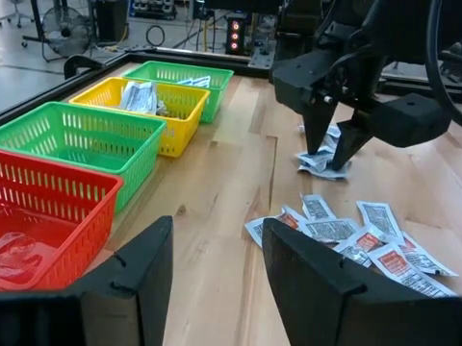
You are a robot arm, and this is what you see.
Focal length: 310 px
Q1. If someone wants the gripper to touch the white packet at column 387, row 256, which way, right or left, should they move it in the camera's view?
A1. Right.

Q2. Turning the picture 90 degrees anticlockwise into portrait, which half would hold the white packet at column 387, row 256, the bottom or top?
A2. Top.

